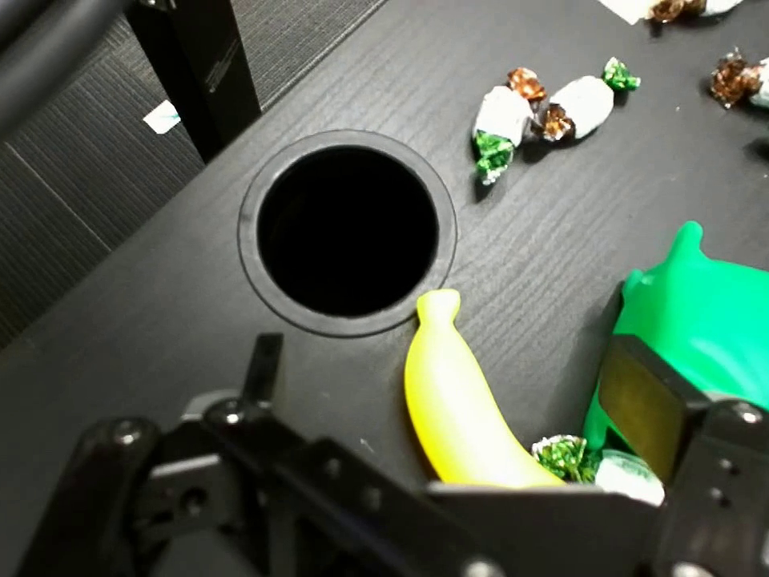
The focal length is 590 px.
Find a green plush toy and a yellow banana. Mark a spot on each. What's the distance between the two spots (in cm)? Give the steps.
Green plush toy: pixel (745, 320), depth ~ 17.6 cm
Yellow banana: pixel (456, 393), depth ~ 21.2 cm
Gap across the image ~ 8.4 cm
Depth gap = 21.2 - 17.6 = 3.6 cm
Total distance = sqrt(gap across the image**2 + depth gap**2) = sqrt(8.4**2 + 3.6**2) = 9.1 cm
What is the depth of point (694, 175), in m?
0.247
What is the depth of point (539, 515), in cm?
9.1
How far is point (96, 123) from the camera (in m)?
1.101
